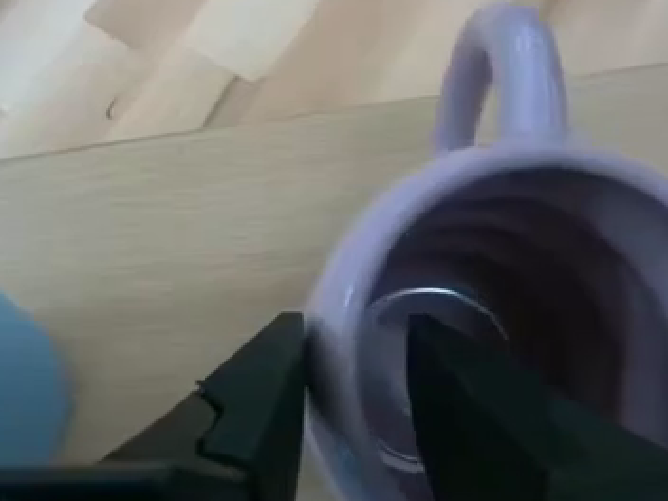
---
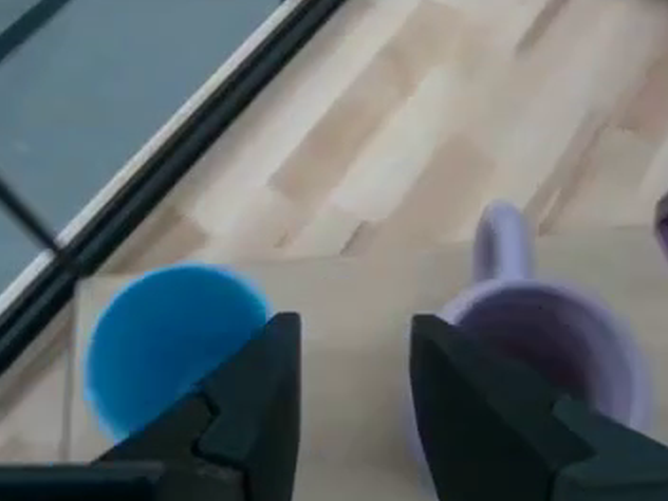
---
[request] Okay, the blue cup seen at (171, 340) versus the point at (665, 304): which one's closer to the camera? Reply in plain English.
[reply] The blue cup seen at (171, 340), by the look of it.
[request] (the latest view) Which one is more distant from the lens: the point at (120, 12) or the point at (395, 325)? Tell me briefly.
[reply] Probably the point at (120, 12).
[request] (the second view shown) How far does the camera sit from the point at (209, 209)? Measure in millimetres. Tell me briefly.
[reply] About 432mm from the camera.
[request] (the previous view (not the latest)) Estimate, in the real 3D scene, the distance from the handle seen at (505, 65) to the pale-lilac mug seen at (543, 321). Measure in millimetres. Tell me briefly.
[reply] Around 68mm.
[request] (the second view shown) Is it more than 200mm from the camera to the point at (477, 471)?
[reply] nope
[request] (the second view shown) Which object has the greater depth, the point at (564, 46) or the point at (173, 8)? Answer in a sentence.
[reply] That's the point at (173, 8).
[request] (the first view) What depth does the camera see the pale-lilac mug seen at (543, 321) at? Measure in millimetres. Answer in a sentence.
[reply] It's about 157mm away.
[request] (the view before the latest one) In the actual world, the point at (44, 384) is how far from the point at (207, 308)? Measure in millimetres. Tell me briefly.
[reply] roughly 58mm
